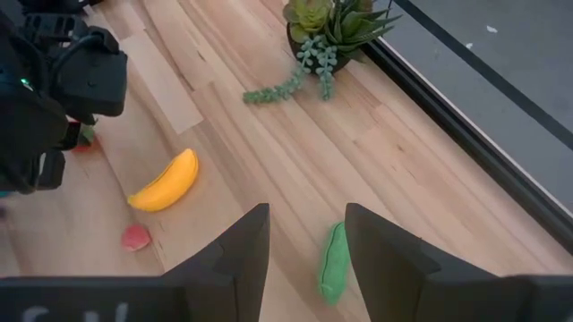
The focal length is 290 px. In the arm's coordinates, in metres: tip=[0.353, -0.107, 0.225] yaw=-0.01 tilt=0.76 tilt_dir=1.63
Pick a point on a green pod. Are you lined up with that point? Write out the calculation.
Green pod: pixel (333, 263)
Spot straight below the gripper: (307, 260)
Gap right in the picture ~ 0.026 m
Gap up in the picture ~ -0.006 m
Picture right, in the arm's axes = (cos(yaw), sin(yaw)) = (cos(-0.01), sin(-0.01)) = (1.000, -0.010)
Picture up, in the arm's axes = (-sin(yaw), cos(yaw)) = (0.010, 1.000)
Move = gap right * picture right + gap up * picture up = 0.026 * (1.000, -0.010) + (-0.006) * (0.010, 1.000) = (0.026, -0.006) m
Goal = tip + move = (0.353, -0.107) + (0.026, -0.006) = (0.379, -0.113) m
Length of the move = sqrt(0.026**2 + (-0.006)**2) = 0.027 m
Lined up (within 0.02 m)? 0.027 >= 0.02, so no
